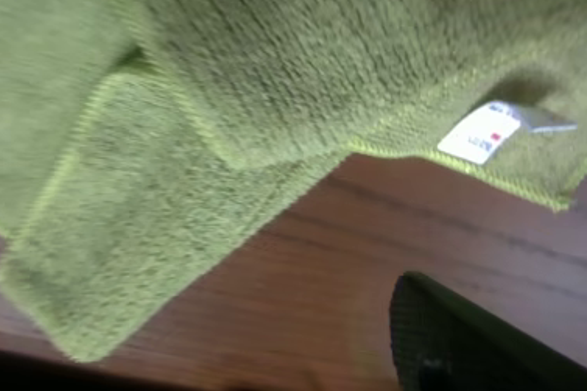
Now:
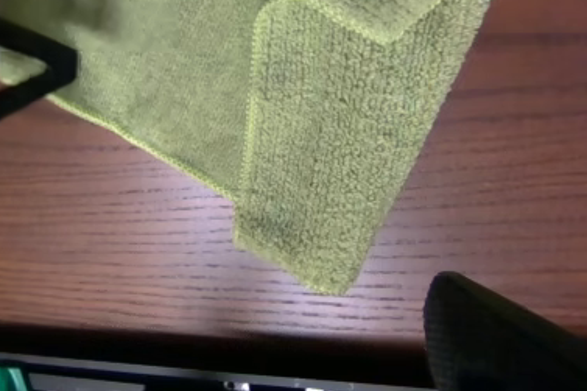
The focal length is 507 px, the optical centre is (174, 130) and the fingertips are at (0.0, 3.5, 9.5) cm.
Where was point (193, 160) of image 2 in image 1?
out of view
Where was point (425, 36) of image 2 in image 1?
[275, 172]
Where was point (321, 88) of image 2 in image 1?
[150, 173]
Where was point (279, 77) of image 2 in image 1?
[107, 144]
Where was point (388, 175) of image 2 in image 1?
[184, 282]
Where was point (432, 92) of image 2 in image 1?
[256, 222]
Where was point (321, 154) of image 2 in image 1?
[124, 242]
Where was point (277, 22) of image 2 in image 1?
[130, 85]
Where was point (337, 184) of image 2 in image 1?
[130, 277]
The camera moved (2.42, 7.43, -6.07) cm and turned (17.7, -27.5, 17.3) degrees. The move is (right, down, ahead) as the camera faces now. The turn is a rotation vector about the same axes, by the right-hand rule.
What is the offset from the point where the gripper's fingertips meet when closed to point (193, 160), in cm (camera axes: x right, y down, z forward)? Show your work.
Same point in image 1: out of view, so can't triangulate
Depth: about 24.4 cm
Right of the camera = (x - centre x) * depth / focal length = (193 - 174) * 24.4 / 507 = 0.9 cm
Down from the camera = (y - centre y) * depth / focal length = (160 - 130) * 24.4 / 507 = 1.4 cm
From the fingertips = (right, down, depth) - fingertips = (0.9, 1.4, 24.4) - (0.0, 3.5, 9.5) = (0.9, -2.1, 14.9) cm
Would the fingertips close on that exact spot? no
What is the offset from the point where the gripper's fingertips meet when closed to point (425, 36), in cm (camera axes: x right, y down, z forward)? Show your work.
Same point in image 1: (275, 172)
Lens distortion: small
Corrected for the turn = (275, 172) rotated by (-17.7, 27.5, -17.3) degrees = (643, 284)
Parallax in y = 284 - 36 = 248 px
Pixels from centre = 284 - 130 = 154 px
Depth = (focal length * move down - pixels from centre * move ahead) / parallax = (507 * 7.43 - 154 * (-6.07)) / 248 = (3767.01 - (-934.78)) / 248 = 4701.79 / 248 = 19.0 cm
Right of the camera = (x - centre x) * depth / focal length = (425 - 174) * 19.0 / 507 = 9.4 cm
Down from the camera = (y - centre y) * depth / focal length = (36 - 130) * 19.0 / 507 = -3.5 cm
From the fingertips = (right, down, depth) - fingertips = (9.4, -3.5, 19.0) - (0.0, 3.5, 9.5) = (9.4, -7.0, 9.5) cm
Would the fingertips close on that exact spot? no
